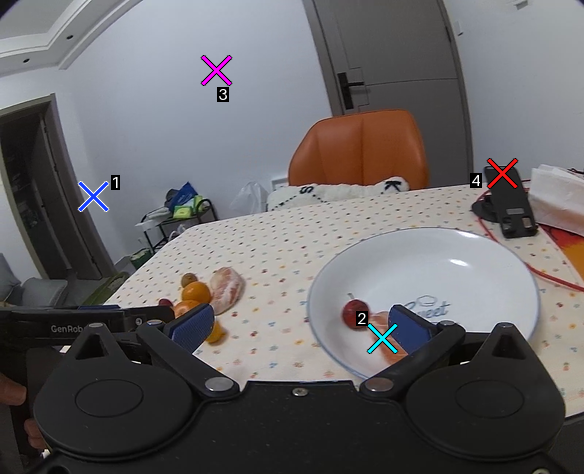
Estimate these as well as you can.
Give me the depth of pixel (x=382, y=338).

186 millimeters

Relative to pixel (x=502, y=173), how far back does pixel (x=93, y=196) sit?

1825 millimeters

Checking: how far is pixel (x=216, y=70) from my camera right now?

1519 millimeters

